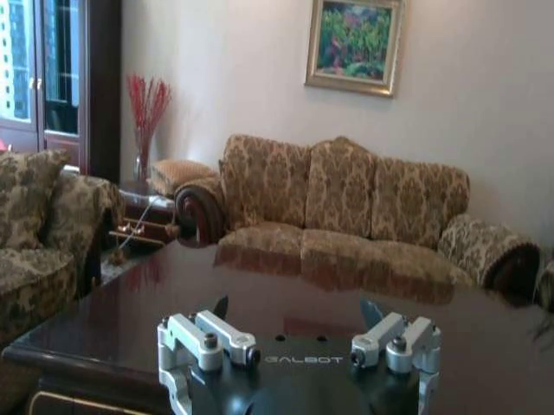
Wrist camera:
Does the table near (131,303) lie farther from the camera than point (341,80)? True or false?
false
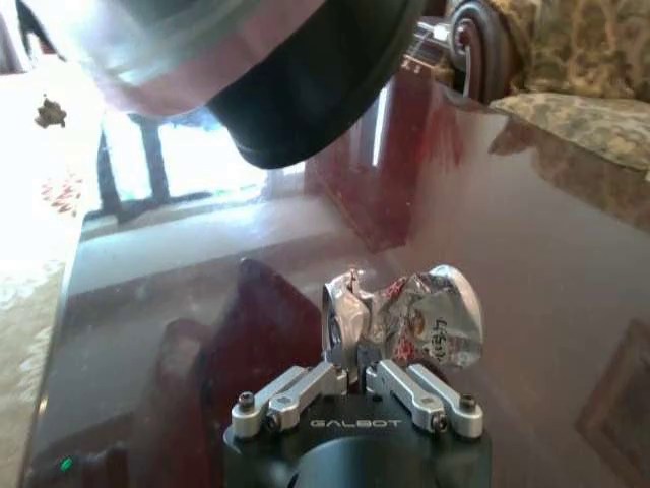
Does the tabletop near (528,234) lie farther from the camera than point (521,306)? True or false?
true
